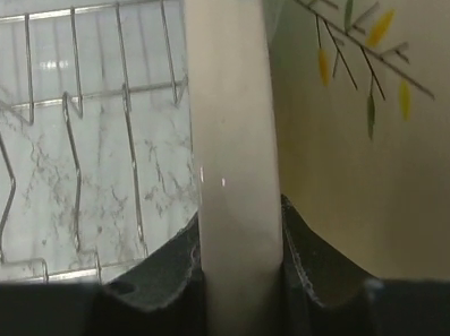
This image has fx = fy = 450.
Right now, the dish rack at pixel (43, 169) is 8.1 in from the gripper tips.
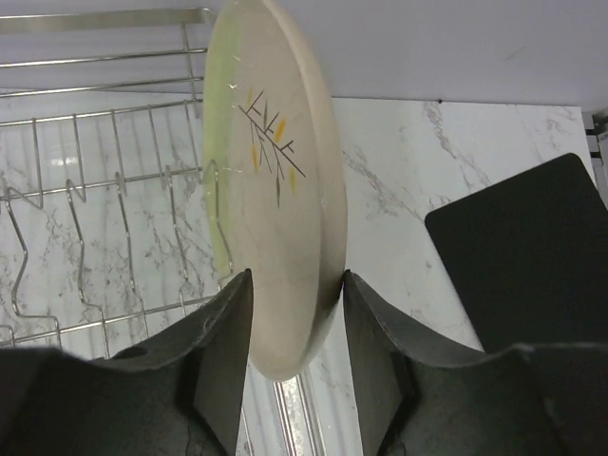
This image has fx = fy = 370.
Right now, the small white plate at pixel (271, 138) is 2.9 in from the gripper tips.
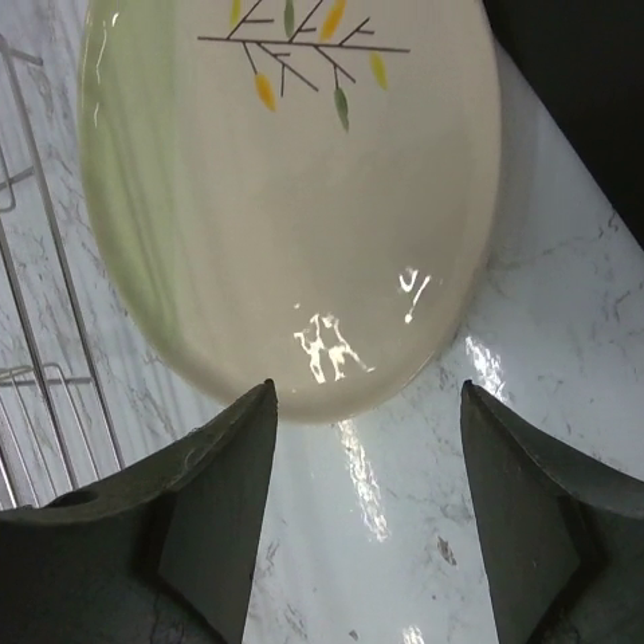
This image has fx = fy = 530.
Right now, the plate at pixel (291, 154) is 4.2 in from the gripper tips.
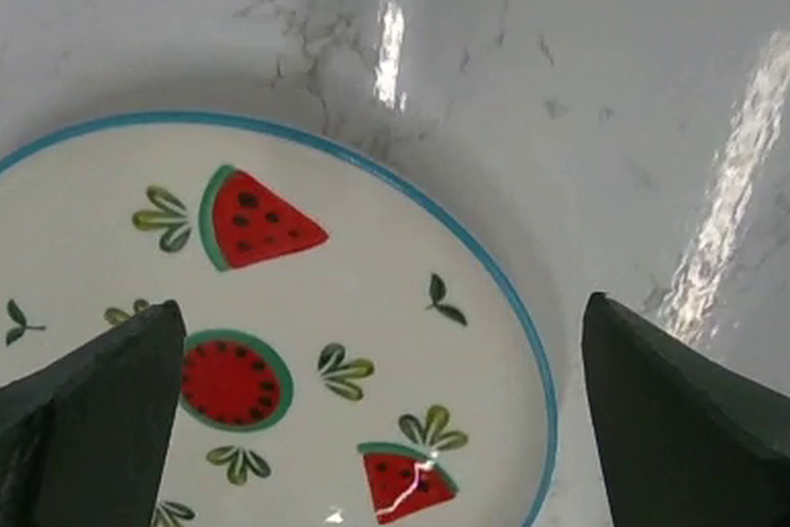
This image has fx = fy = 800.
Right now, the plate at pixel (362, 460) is 5.7 in from the gripper tips.
